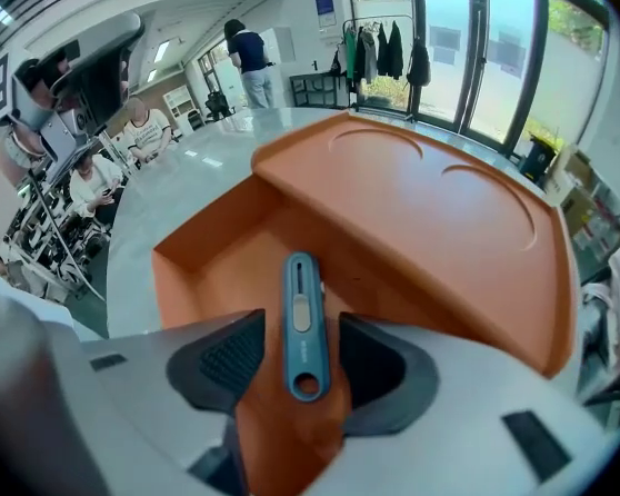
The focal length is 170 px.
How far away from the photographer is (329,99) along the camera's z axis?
219.9cm

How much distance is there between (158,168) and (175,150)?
0.12 meters

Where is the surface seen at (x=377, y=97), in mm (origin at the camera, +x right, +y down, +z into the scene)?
(1124, -2429, 2020)

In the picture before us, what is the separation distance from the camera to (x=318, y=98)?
7.458 ft

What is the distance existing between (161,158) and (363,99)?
313.8 cm

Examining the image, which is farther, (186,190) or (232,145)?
(232,145)

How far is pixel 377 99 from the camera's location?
205.3cm

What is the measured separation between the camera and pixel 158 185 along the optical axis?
319 millimetres

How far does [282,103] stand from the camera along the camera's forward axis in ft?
7.75

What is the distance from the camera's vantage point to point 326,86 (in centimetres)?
200.0

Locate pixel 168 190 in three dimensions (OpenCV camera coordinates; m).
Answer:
(-0.313, -0.121, 0.289)

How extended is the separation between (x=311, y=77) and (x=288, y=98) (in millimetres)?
581

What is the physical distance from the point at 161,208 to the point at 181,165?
18.8 cm

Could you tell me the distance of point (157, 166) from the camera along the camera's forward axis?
1.334 feet

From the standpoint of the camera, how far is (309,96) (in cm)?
232.5
